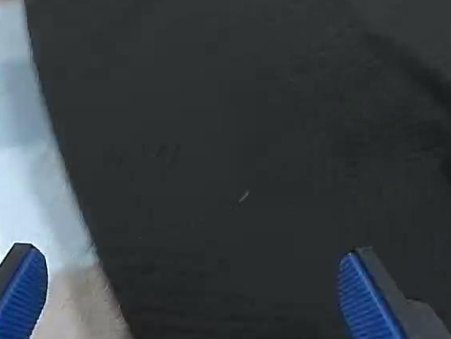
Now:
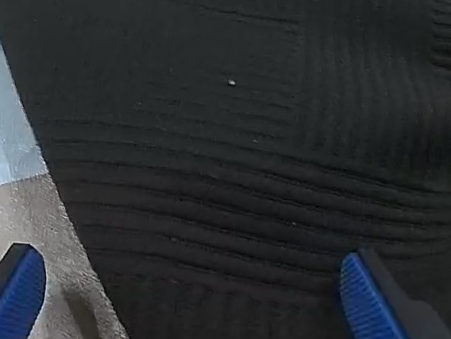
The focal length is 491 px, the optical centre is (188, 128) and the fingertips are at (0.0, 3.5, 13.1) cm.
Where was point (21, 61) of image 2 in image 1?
[71, 150]
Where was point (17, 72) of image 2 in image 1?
[69, 161]
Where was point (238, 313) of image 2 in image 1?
out of view
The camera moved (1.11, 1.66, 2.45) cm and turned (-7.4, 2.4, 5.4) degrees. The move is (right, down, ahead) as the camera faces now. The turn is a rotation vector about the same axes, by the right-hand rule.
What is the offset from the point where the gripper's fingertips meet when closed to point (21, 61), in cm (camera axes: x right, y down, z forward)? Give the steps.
In image 1: (71, 150)
Lens distortion: too large to triangulate
Depth ≈ 16.9 cm
Right of the camera ≈ -6.1 cm
Down from the camera ≈ -2.4 cm
Offset = (right, down, depth) - fingertips = (-6.1, -2.4, 16.9) - (0.0, 3.5, 13.1) = (-6.1, -5.9, 3.8) cm
Between the fingers? no
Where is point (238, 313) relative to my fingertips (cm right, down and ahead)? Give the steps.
In image 1: out of view, so can't triangulate
Depth ≈ 12.3 cm
Right of the camera ≈ 1.3 cm
Down from the camera ≈ 4.9 cm
Offset = (right, down, depth) - fingertips = (1.3, 4.9, 12.3) - (0.0, 3.5, 13.1) = (1.3, 1.4, -0.8) cm
Between the fingers? maybe
